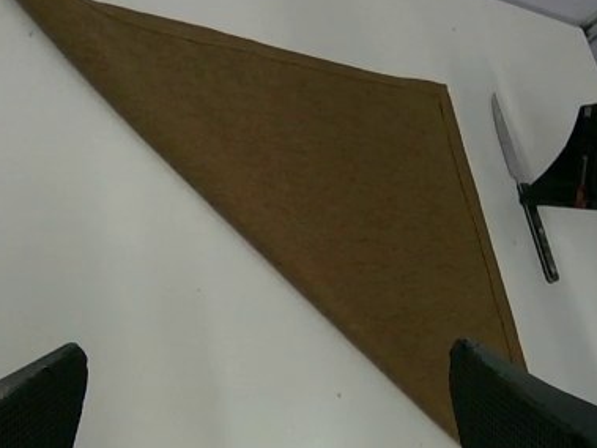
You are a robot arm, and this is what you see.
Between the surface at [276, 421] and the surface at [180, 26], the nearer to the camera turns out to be the surface at [276, 421].
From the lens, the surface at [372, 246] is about 0.540 m away.
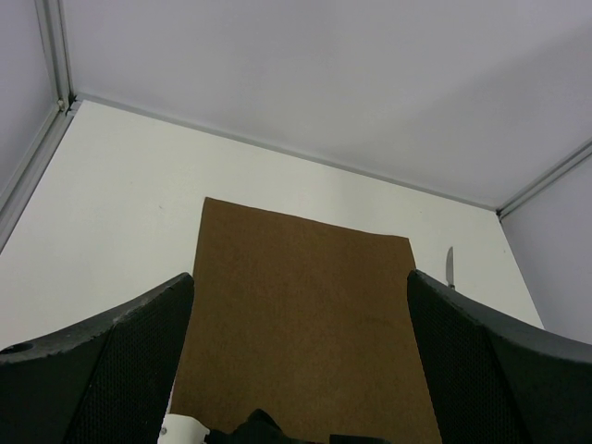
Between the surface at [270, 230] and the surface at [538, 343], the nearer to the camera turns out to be the surface at [538, 343].
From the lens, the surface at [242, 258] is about 0.656 m away.
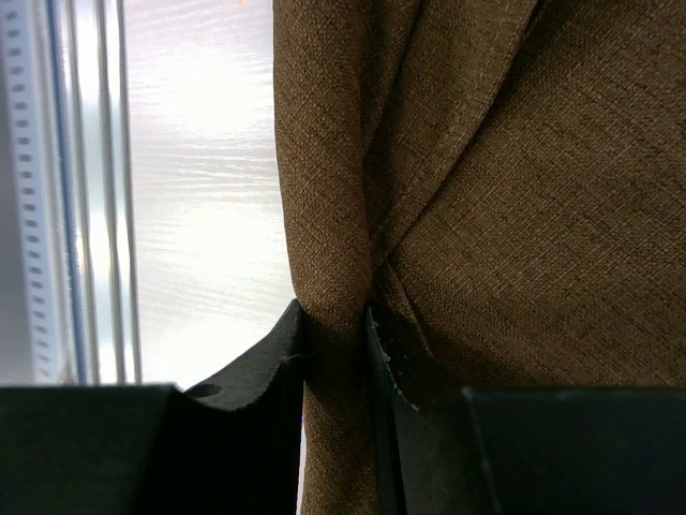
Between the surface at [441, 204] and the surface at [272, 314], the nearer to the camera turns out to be the surface at [441, 204].
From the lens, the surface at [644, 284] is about 0.113 m away.
